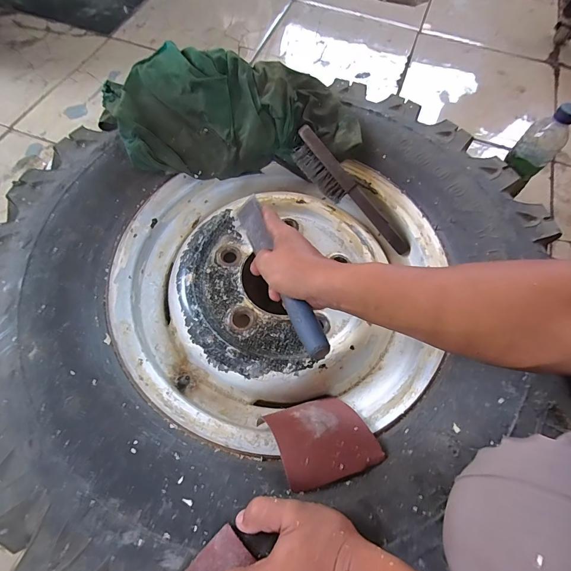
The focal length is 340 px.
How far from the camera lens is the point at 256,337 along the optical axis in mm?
437

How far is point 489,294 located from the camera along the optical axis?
0.890 feet

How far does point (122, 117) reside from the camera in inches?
17.93

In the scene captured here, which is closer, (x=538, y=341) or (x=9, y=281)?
(x=538, y=341)

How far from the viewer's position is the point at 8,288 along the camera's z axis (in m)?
0.39

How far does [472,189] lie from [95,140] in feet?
1.79

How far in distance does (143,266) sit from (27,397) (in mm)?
209

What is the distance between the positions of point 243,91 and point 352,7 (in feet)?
2.91

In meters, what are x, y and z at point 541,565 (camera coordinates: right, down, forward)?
(0.128, 0.140, 0.171)

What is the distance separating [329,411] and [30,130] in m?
0.89

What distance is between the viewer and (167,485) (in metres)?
0.32

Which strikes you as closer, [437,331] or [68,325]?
[437,331]

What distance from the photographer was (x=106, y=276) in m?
0.43

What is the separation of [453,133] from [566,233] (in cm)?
39.9

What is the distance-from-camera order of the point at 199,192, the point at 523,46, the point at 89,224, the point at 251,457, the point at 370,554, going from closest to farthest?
the point at 370,554 < the point at 251,457 < the point at 89,224 < the point at 199,192 < the point at 523,46

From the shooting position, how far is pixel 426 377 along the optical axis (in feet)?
1.31

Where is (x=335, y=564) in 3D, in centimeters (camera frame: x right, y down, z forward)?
(3.8, 21.2, 25.9)

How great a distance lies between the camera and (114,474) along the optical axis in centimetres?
31.3

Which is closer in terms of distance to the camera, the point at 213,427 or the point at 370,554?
the point at 370,554

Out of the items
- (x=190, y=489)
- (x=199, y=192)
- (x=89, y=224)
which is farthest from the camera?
(x=199, y=192)

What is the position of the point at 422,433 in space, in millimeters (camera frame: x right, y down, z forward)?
(142, 154, 354)

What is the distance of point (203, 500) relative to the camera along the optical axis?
12.29 inches

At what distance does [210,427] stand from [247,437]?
0.136 ft
